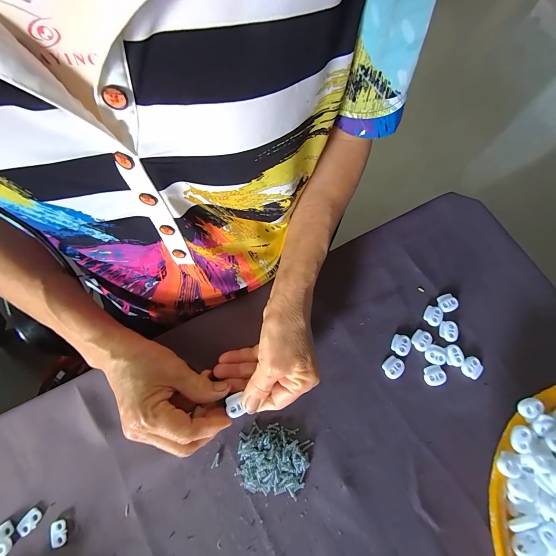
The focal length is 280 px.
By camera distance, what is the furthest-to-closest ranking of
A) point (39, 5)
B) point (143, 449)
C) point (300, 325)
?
point (143, 449) > point (300, 325) > point (39, 5)

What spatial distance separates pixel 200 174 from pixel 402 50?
15.7 centimetres

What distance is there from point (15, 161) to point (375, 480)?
36.2 centimetres

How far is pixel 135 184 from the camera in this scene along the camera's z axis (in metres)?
0.174

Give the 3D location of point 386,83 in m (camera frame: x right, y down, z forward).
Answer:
(0.078, -0.140, 0.205)

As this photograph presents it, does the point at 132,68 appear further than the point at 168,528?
No

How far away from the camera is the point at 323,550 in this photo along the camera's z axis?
248 millimetres

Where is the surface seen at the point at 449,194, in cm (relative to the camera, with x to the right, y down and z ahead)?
(22.4, -10.9, 37.0)

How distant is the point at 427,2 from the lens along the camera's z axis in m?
0.166

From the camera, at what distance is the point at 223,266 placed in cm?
26.8

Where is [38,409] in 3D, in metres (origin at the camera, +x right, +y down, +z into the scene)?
(-0.231, 0.127, 0.273)

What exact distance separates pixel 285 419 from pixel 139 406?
135 mm

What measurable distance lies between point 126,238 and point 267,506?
0.265 metres

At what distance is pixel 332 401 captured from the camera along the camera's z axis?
0.285 metres

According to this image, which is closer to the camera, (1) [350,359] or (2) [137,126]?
(2) [137,126]

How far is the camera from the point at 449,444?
27.9 centimetres

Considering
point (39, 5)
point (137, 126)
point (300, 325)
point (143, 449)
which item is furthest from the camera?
point (143, 449)

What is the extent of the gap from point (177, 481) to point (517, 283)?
1.362 feet

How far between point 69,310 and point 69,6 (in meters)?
0.221

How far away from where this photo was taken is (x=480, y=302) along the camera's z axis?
1.054 feet

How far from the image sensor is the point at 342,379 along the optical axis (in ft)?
0.963

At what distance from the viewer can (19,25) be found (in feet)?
0.372

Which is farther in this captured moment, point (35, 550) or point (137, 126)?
point (35, 550)
